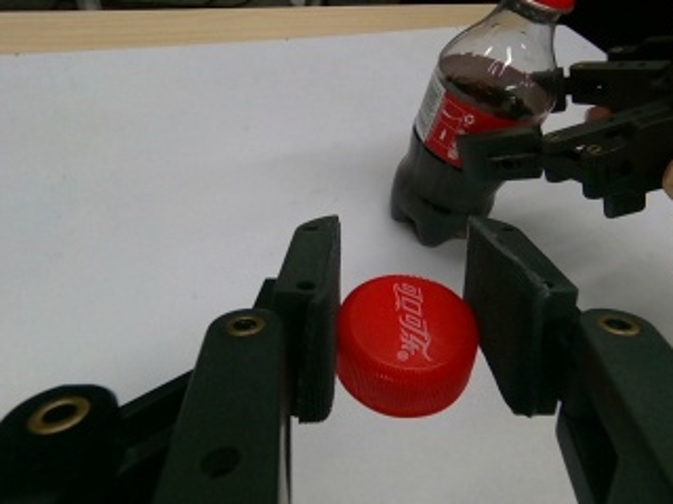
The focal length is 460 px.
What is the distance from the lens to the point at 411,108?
373 millimetres

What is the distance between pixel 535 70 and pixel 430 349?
16.9 centimetres

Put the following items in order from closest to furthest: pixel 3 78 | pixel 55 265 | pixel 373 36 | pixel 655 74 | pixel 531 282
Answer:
pixel 531 282 → pixel 655 74 → pixel 55 265 → pixel 3 78 → pixel 373 36

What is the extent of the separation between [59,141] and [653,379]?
1.024ft

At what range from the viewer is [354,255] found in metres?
0.266

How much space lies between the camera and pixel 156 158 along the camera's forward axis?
28.6 cm

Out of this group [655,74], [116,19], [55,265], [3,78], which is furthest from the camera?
[116,19]

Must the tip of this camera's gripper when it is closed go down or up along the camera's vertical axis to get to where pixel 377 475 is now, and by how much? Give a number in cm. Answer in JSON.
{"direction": "down", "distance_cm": 8.8}

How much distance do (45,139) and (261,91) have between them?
5.69 inches

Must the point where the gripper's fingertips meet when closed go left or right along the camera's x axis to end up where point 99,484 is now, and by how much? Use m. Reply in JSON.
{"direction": "left", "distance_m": 0.048}

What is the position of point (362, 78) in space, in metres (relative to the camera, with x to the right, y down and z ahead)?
(0.023, -0.147, 0.386)

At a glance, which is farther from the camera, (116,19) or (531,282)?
(116,19)

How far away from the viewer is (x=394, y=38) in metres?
0.444

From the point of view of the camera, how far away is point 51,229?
242 mm

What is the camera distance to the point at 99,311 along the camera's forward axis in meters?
0.219

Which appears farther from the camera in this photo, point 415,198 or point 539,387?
point 415,198

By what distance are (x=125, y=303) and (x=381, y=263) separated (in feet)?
0.441

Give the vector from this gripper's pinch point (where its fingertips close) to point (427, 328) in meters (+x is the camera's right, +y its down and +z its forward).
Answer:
(0.000, 0.008, -0.019)

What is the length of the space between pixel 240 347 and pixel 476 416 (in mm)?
182

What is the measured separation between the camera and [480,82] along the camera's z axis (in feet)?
0.673

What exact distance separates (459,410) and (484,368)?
0.030 metres

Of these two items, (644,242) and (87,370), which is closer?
(87,370)

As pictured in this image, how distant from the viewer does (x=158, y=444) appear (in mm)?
69

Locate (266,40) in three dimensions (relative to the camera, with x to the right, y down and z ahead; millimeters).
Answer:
(-64, -193, 423)

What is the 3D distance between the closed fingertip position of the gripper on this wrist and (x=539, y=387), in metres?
0.041

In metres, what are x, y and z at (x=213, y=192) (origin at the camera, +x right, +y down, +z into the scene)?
(-0.072, -0.035, 0.277)

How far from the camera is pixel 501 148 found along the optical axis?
0.662 ft
